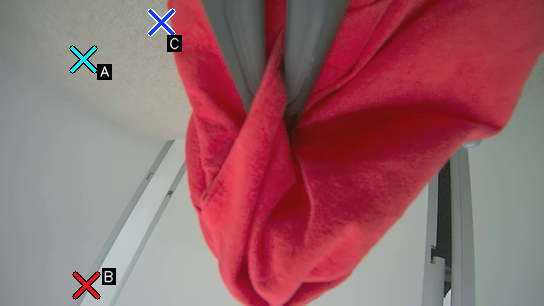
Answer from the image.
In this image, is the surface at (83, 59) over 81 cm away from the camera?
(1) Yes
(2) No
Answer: (2)
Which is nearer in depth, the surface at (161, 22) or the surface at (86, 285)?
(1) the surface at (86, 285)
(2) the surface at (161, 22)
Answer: (2)
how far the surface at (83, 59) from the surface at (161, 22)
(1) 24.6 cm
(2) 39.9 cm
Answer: (1)
